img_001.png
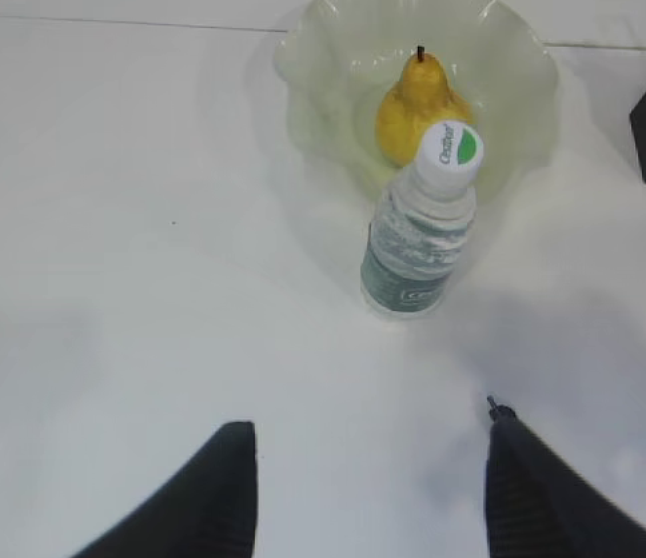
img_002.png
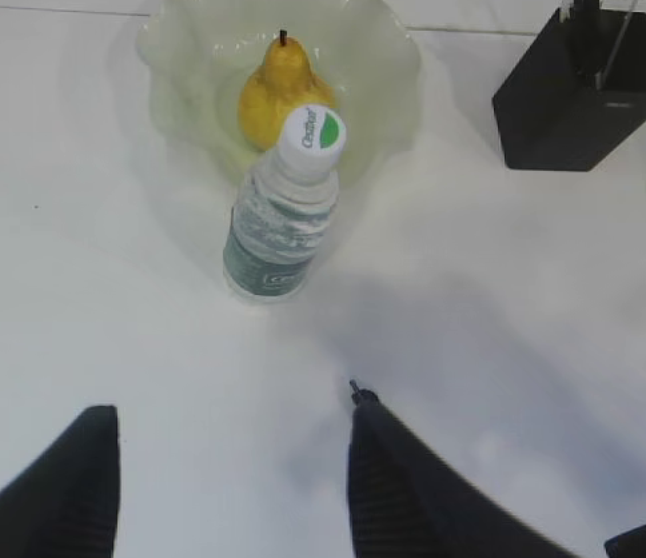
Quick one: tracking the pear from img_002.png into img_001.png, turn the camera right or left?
right
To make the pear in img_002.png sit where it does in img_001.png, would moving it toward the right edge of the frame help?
yes
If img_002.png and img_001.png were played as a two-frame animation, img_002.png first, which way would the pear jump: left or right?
right
